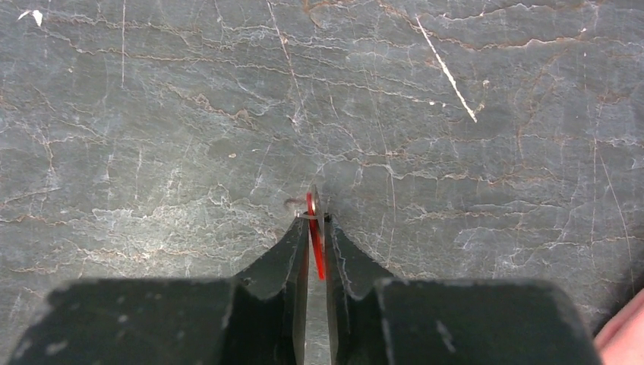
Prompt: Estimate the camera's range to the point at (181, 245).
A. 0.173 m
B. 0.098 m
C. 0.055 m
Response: A. 0.173 m

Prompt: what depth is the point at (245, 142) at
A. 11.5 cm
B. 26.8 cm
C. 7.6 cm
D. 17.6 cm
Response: D. 17.6 cm

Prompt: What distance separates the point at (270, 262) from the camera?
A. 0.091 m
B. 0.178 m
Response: A. 0.091 m

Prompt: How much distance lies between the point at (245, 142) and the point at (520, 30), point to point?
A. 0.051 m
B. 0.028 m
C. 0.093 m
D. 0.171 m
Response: D. 0.171 m

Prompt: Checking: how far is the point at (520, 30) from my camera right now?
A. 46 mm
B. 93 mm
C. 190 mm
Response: C. 190 mm

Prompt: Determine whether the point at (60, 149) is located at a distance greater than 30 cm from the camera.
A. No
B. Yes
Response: A. No

